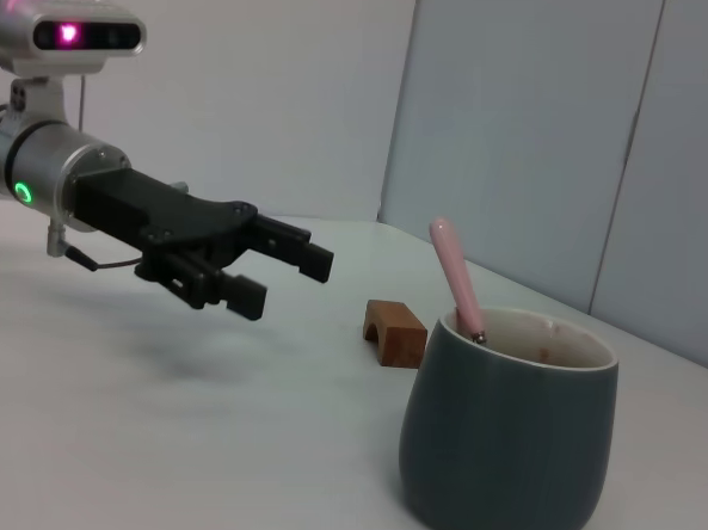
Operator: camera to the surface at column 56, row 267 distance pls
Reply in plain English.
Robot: Approximately 0.588 m.
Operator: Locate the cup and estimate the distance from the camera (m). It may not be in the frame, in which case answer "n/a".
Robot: column 509, row 443, 0.283 m
